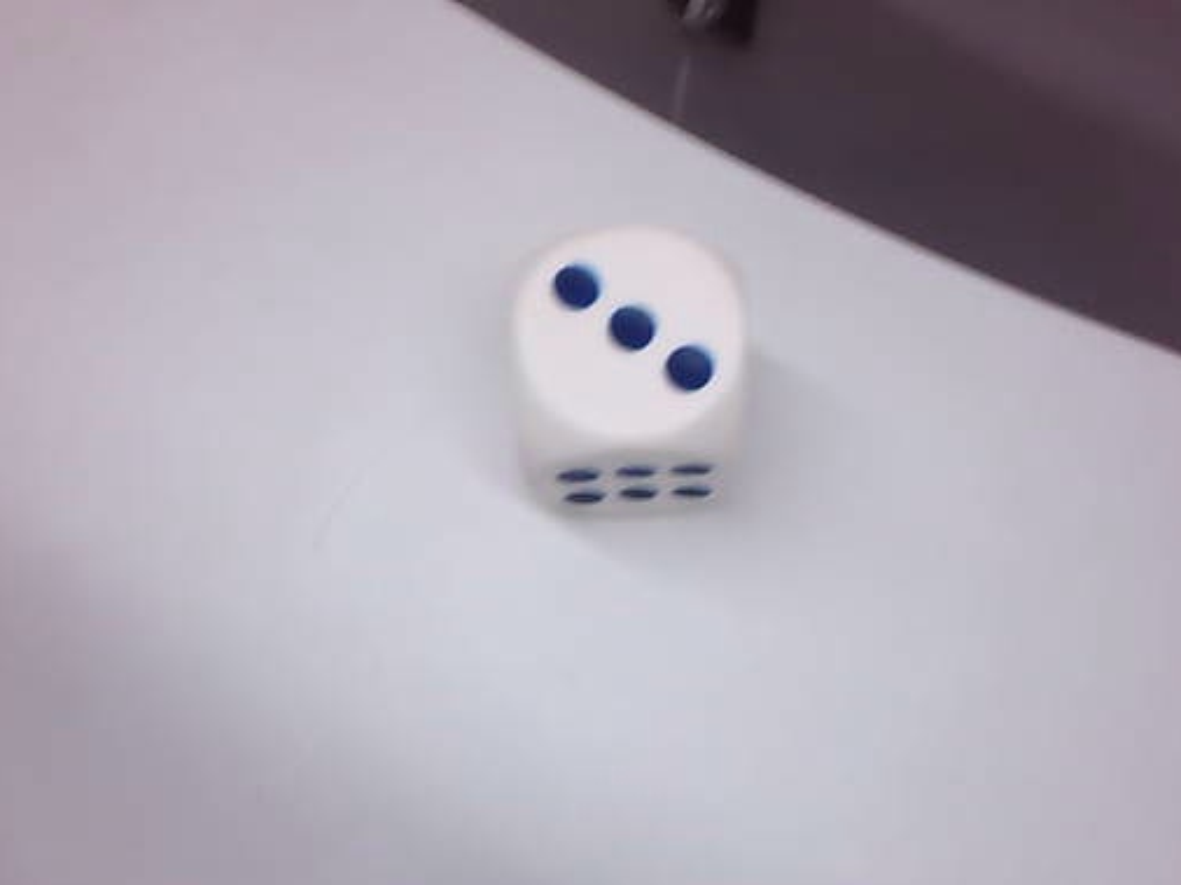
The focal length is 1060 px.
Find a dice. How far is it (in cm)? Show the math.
Pixel: (633, 370)
Endpoints: (622, 229), (638, 506)
Span in pixels = sqrt((638 - 622)^2 + (506 - 229)^2) = 277 px
Real span: about 10.2 cm
Depth = focal length * real span / span in pixels = 1060 * 10.2 / 277 = 39.0 cm
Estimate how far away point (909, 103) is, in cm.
87.3
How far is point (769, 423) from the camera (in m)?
0.444
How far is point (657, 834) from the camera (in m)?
0.396
